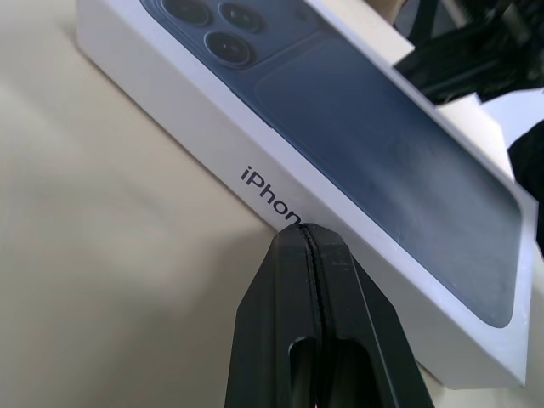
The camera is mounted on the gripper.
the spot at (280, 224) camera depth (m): 0.102
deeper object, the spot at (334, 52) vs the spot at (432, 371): spot at (334, 52)
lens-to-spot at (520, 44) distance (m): 0.146
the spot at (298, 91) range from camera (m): 0.110
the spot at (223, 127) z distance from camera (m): 0.094
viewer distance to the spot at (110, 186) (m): 0.094
